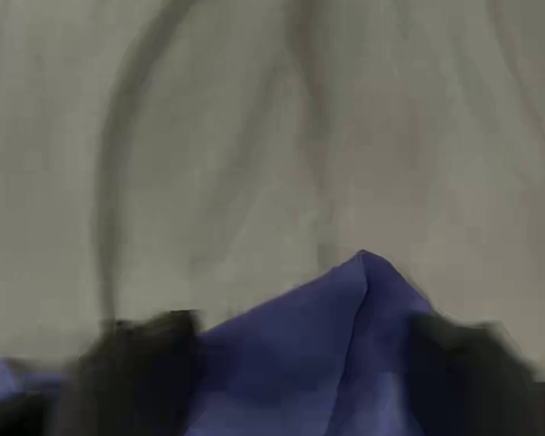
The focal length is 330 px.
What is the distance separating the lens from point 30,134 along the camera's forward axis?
15.2 centimetres

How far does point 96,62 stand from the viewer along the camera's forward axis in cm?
14.2

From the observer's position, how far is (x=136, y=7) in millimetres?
138

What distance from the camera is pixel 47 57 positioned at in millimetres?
150

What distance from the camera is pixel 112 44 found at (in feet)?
0.46

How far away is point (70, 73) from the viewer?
14.6cm

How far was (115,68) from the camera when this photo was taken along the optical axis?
14.0 centimetres
